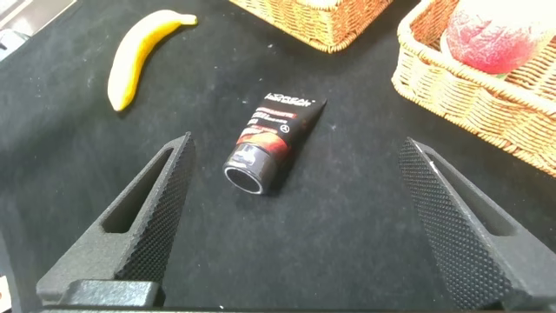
[request] Camera-frame coordinates of the banana (x right, y down, z forward), in centimeters?
[reply] (-17.5, -21.4, 43.3)
[request] Using the camera axes x right, y down, z forward, what are the x, y, z coordinates of the tube in centimeters?
[reply] (0.9, -4.5, 29.5)
